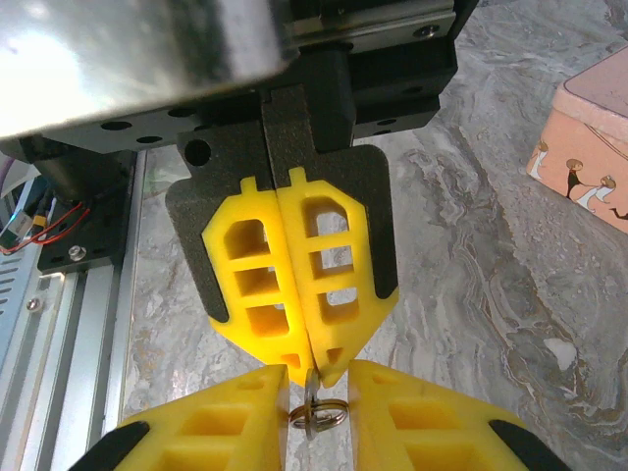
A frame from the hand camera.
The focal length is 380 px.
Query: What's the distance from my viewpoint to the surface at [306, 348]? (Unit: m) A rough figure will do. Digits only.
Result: 0.10
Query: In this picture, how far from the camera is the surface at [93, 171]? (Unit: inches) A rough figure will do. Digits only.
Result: 14
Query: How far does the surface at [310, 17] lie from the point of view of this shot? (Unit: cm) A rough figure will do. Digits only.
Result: 8
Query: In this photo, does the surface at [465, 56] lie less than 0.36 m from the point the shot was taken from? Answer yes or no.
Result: no
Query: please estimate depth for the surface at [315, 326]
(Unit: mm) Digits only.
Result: 101
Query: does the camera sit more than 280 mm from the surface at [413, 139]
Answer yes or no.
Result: yes
